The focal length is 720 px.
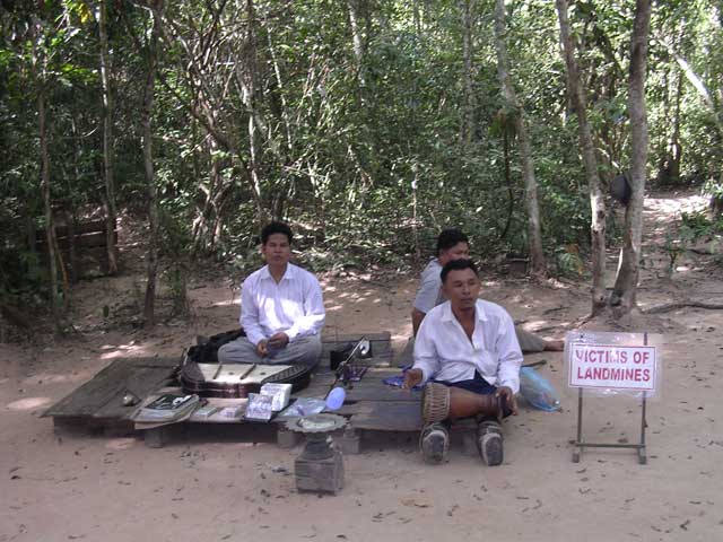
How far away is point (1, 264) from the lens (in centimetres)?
733

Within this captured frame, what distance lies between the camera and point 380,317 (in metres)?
7.88

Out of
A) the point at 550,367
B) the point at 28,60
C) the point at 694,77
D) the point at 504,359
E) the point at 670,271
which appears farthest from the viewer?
the point at 694,77

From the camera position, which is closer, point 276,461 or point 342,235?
point 276,461

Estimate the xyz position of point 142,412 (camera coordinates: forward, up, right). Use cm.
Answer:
(439, -86, -133)

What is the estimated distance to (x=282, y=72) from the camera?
9.69 meters

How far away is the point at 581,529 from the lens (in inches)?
124

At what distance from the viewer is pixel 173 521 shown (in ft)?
11.3

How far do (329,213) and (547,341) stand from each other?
435 centimetres

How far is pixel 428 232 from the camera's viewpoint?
9727 millimetres

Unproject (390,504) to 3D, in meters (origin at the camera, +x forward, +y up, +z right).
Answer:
(3.51, -1.13, 0.14)

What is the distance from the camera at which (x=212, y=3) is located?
25.9ft

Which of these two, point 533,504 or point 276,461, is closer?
point 533,504

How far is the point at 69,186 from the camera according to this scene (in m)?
9.84

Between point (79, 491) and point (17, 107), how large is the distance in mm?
5053

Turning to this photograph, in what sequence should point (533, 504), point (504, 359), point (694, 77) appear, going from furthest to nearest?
point (694, 77) → point (504, 359) → point (533, 504)

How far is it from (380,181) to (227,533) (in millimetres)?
7012

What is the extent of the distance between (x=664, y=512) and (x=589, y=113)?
7826 millimetres

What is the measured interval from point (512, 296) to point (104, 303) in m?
4.85

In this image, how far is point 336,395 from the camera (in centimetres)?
455

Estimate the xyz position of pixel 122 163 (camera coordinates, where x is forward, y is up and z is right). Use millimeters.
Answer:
(11219, 1679, -3718)

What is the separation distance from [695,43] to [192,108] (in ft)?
40.3

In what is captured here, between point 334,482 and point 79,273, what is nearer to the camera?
point 334,482
